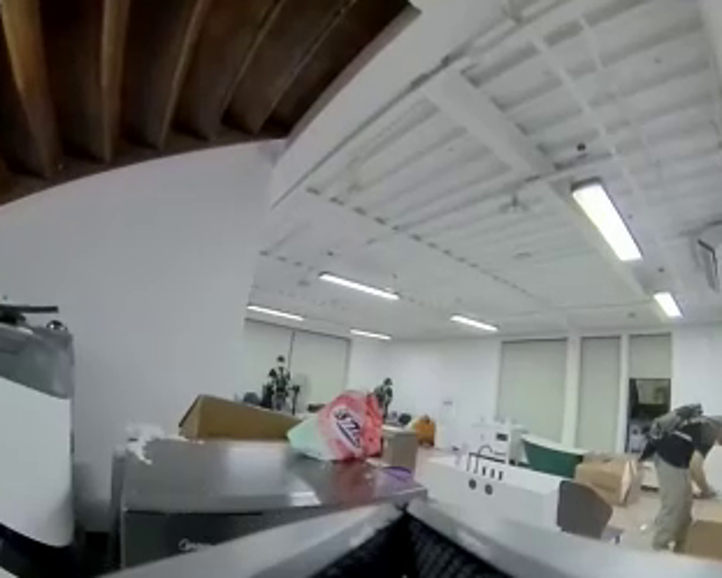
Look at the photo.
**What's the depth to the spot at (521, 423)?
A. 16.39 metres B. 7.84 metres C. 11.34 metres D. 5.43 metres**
D

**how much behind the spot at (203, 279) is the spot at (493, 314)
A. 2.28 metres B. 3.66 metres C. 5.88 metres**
B

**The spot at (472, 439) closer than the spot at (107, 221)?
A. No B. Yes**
A

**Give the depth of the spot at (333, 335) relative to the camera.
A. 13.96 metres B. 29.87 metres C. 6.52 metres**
C

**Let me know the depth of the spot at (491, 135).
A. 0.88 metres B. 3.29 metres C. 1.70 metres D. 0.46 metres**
C

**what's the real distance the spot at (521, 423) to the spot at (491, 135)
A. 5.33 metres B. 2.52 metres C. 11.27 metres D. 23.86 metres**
A

